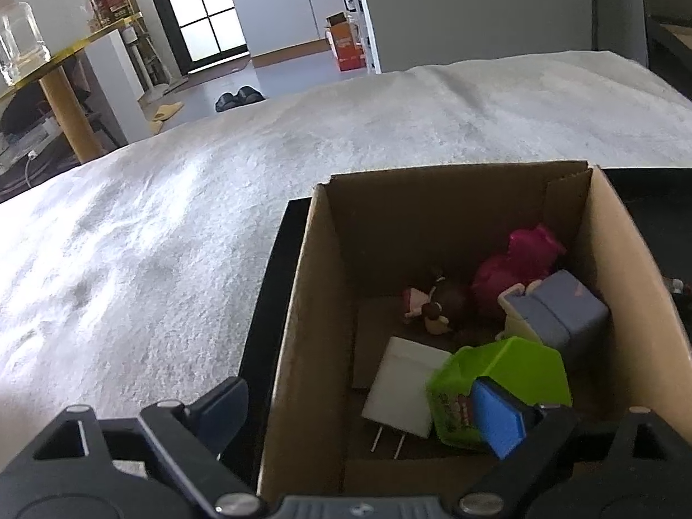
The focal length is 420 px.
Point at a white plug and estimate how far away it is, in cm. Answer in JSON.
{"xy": [404, 386], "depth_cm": 20.8}
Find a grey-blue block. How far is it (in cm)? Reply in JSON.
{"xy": [561, 314], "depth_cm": 19.0}
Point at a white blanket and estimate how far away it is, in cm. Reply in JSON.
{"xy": [141, 246], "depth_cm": 42.0}
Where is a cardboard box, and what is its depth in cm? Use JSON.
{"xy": [304, 336], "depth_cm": 16.8}
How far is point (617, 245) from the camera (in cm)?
17.5
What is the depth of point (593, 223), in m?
0.200
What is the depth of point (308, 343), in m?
0.171
